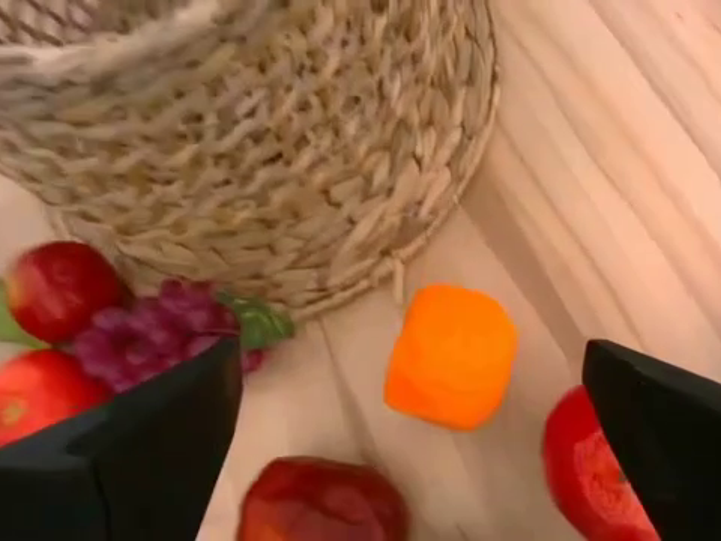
The red toy fruit at (39, 389) is located 27.0 cm from the end effector's fingertips.
The picture puts the red apple at (63, 284) at a depth of 29.1 cm.
Moving straight along its axis, the tool tip reaches the level of the orange at (454, 353) after 10.4 cm.
